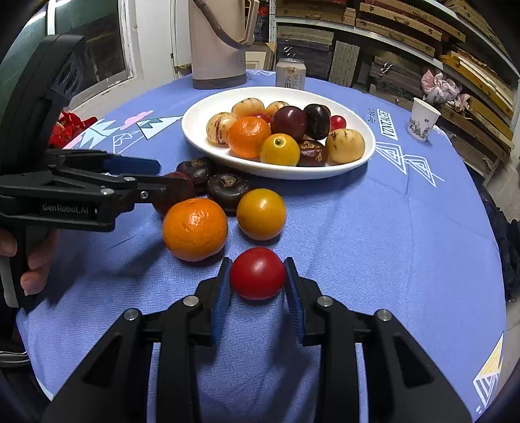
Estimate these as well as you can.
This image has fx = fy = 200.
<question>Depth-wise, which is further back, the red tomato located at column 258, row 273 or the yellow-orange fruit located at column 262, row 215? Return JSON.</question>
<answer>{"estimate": "yellow-orange fruit"}</answer>
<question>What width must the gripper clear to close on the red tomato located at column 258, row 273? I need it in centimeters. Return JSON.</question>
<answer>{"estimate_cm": 3.0}</answer>
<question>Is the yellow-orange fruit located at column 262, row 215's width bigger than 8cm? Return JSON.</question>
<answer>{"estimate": false}</answer>
